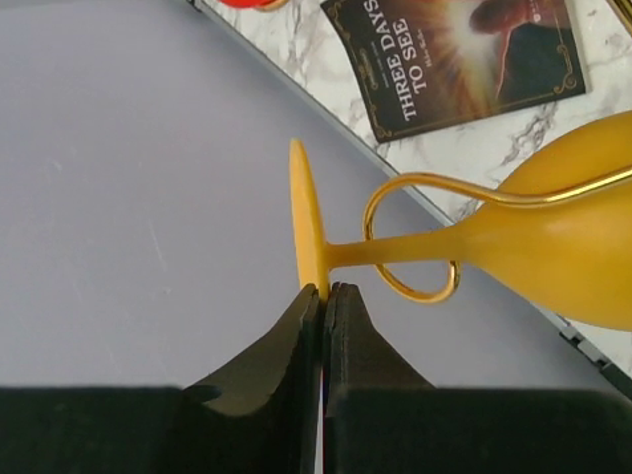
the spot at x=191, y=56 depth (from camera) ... 0.632 m
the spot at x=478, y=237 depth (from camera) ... 0.168 m
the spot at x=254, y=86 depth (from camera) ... 0.625 m
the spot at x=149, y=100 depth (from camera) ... 0.558 m
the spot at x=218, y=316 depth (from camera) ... 0.412 m
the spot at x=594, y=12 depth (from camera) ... 0.347 m
